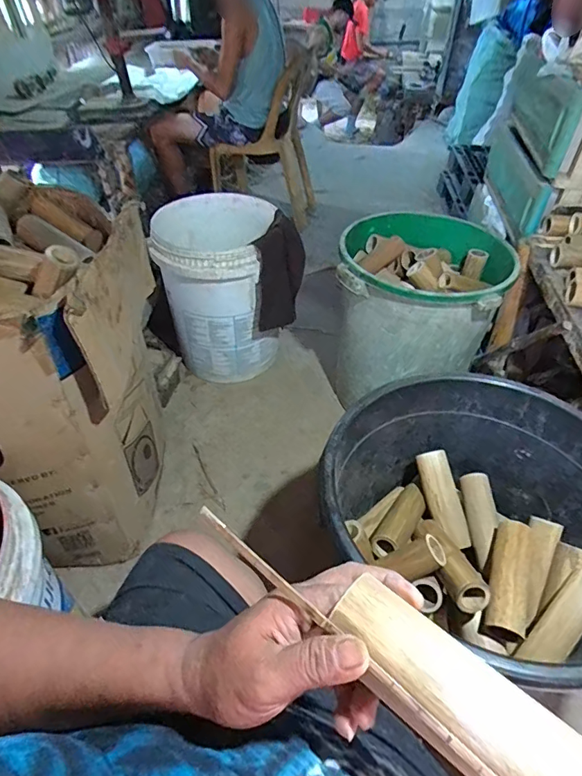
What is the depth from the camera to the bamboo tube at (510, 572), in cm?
73.5
